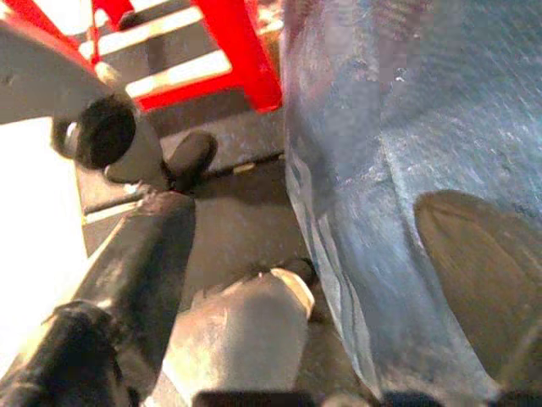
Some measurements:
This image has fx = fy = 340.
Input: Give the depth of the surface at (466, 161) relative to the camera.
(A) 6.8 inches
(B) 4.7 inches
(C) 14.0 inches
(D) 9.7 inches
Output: (B) 4.7 inches
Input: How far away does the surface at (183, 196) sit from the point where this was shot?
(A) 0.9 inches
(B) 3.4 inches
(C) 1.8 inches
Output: (B) 3.4 inches
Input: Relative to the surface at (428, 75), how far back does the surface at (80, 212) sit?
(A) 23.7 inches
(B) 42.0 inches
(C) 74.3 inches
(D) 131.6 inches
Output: (A) 23.7 inches
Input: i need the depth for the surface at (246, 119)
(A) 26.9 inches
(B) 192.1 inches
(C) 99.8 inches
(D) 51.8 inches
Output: (A) 26.9 inches
